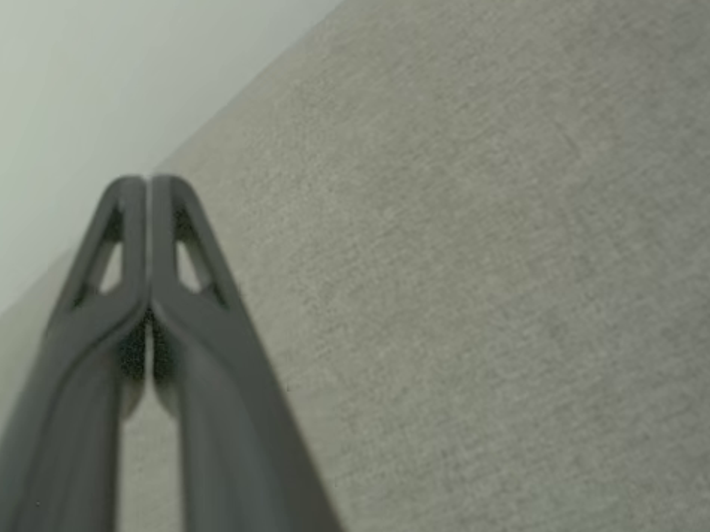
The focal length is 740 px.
Determine the distance from the point at (405, 253) to the point at (322, 411). Answer in cm. Roughly is fine. Digits only.
7
How far from the camera would you say the point at (71, 183) is (cm)? Roughly is fine. Digits only.
75
Between the point at (564, 428) and the point at (322, 411), which is further from where the shot was taken?
point at (322, 411)
What distance is the point at (383, 180) from the camera at (cm)? Roughly is fine. Digits only.
32
Give me the depth of the point at (359, 371). Answer in cm. Roughly is fine. Digits only.
28
Camera-to-point at (384, 239) range (cm)? Roughly is fine. Digits only.
30
